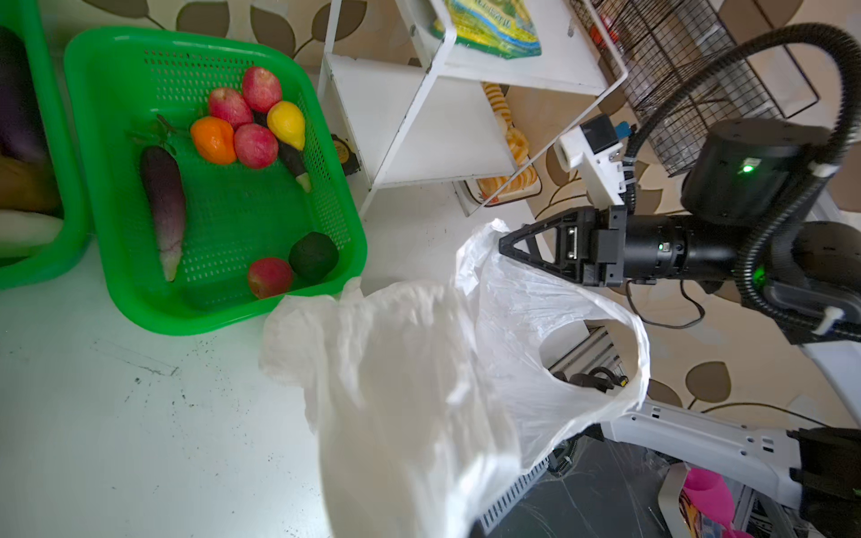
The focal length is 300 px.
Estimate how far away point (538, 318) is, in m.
0.296
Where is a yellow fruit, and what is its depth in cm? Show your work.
Pixel: (285, 120)
Opposite edges: (280, 140), (297, 107)
Size in the image = √((297 − 280)² + (140 − 107)²) = 37 px
Physical size ≈ 5.3 cm
Distance from the camera = focal length × physical size / size in the image = 300 × 5.3 / 37 = 43.0 cm
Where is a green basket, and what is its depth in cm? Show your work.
Pixel: (139, 73)
Opposite edges: (191, 34), (247, 317)
Size in the image = √((247 − 191)² + (317 − 34)²) = 288 px
Physical size ≈ 37.2 cm
Distance from the camera = focal length × physical size / size in the image = 300 × 37.2 / 288 = 38.8 cm
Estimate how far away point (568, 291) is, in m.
0.280
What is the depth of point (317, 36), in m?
0.577
